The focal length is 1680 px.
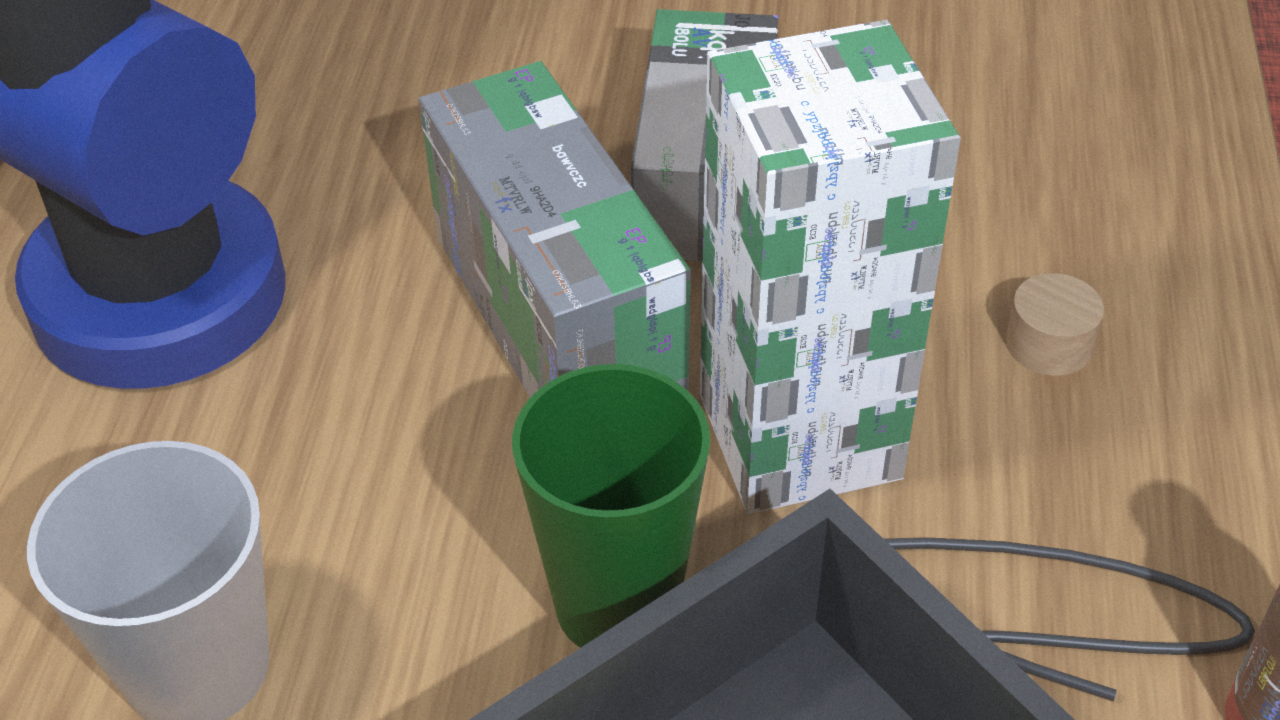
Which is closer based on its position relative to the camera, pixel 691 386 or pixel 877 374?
pixel 877 374

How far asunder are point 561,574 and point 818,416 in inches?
5.22

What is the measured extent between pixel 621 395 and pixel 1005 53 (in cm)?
41.9

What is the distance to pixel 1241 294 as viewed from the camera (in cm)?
83.8

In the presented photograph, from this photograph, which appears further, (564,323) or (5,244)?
(5,244)

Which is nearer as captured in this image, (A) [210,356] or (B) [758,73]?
(B) [758,73]

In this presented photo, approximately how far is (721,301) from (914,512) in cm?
13.3

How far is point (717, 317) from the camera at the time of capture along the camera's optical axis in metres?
0.726

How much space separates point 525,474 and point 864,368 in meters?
0.158

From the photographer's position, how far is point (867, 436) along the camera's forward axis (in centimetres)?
73.0

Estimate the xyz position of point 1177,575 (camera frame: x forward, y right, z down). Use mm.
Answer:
(725, 232, 93)

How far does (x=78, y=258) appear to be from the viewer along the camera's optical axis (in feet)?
2.555

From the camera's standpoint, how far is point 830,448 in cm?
72.9

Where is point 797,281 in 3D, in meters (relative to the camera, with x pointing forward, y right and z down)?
(0.645, 0.060, -0.030)

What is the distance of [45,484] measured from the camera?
0.766 metres

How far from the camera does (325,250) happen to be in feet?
2.843

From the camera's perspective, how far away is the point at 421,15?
100.1 cm
